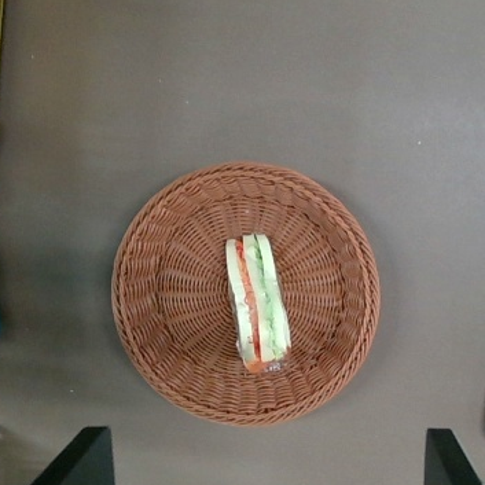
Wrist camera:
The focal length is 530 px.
Is the sandwich on the gripper's right or left side? Tell me briefly. From what I can see, left.
In gripper-forward terms, how far away is the sandwich from the tips? Tell me briefly. About 372 mm along the axis.
